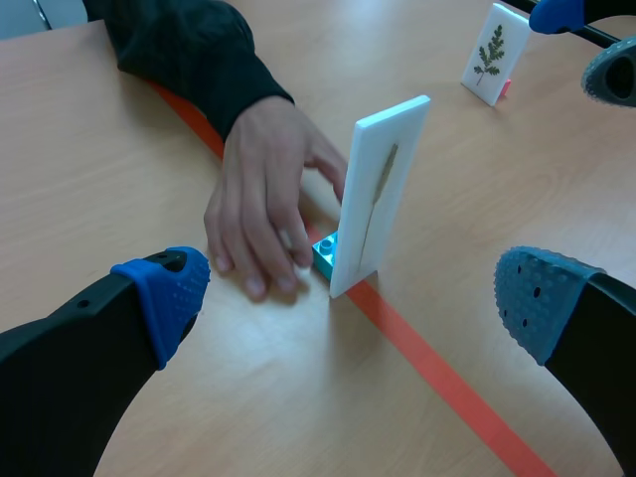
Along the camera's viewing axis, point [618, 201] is three hundred fifty-five millimetres out.
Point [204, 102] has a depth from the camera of three hundred thirty-seven millimetres.
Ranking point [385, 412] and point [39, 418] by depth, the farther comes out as point [385, 412].
